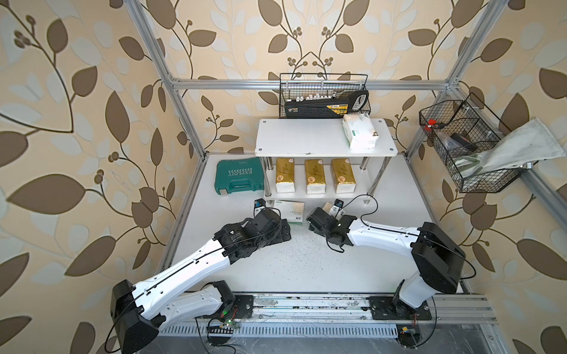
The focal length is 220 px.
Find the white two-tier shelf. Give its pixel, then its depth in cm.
(301, 140), 79.6 cm
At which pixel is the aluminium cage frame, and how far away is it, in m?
(180, 88), 0.966 m
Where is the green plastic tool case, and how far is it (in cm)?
(240, 174), 107.0 cm
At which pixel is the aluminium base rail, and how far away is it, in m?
(273, 315), 0.740 m
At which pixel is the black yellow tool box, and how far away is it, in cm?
(332, 105), 82.6 cm
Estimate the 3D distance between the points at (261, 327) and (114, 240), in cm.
54.4
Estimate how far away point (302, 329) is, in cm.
71.7
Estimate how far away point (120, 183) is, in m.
0.693
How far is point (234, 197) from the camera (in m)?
1.051
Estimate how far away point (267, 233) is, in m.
0.571
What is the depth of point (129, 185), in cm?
73.6
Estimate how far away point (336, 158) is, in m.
1.021
